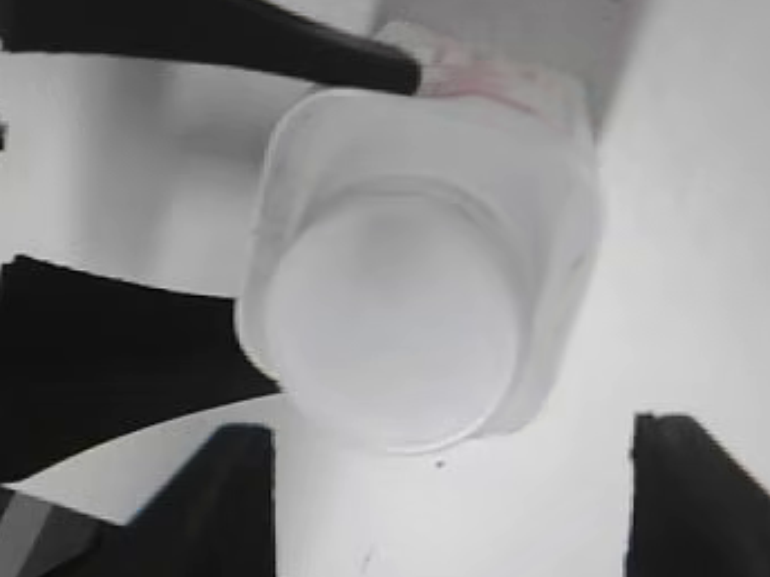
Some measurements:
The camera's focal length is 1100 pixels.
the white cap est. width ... 37 mm
